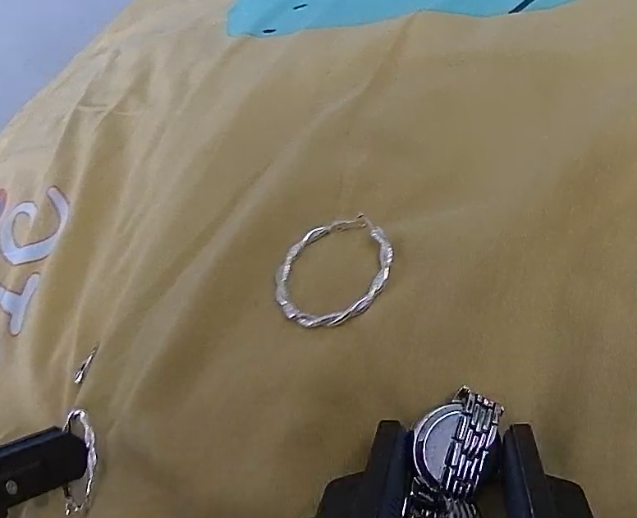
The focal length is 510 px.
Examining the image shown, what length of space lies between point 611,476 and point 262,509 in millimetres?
90

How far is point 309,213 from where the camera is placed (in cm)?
18.2

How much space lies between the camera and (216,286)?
0.183 m

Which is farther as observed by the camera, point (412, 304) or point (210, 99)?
point (210, 99)

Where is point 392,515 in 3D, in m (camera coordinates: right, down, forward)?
(0.012, 0.046, 0.083)

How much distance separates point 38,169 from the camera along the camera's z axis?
0.374m

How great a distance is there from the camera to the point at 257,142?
9.01 inches

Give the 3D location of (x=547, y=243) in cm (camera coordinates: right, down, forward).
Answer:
(6.3, -0.5, 13.1)

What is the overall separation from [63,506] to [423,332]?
5.90 inches

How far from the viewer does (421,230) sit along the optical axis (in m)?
0.154

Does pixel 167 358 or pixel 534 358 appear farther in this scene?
pixel 167 358

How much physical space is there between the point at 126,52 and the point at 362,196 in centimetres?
42.5

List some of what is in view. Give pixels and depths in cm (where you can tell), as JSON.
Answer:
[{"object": "hoop", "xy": [84, 428]}, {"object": "silver watch", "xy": [455, 456], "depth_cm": 10.2}]

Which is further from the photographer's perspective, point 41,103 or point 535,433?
point 41,103

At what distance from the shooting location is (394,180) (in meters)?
0.173

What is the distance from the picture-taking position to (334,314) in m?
0.150

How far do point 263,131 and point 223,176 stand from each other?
28 millimetres

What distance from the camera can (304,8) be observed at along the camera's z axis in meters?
0.325
